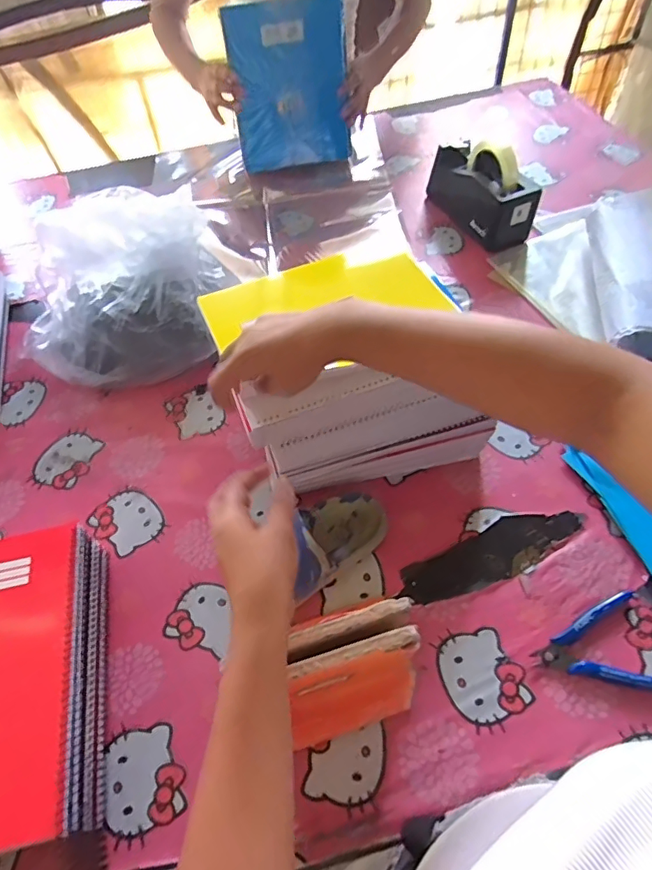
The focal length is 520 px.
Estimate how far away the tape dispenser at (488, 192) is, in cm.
84.6
